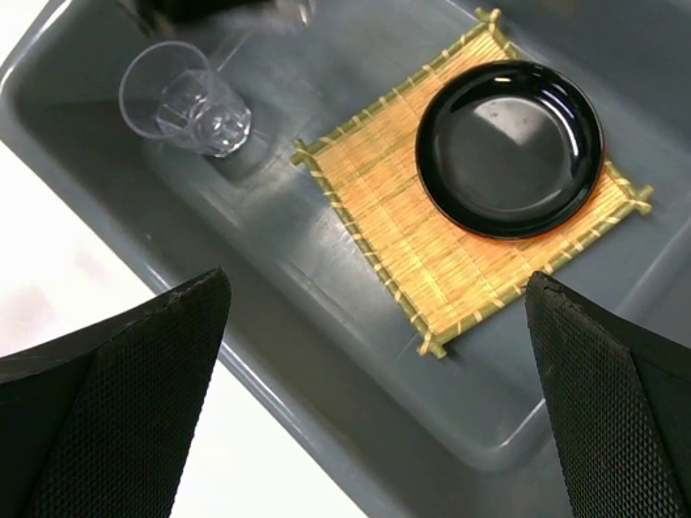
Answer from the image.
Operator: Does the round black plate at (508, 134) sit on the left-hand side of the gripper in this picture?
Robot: No.
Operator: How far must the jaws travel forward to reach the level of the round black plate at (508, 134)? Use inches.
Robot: 9.9
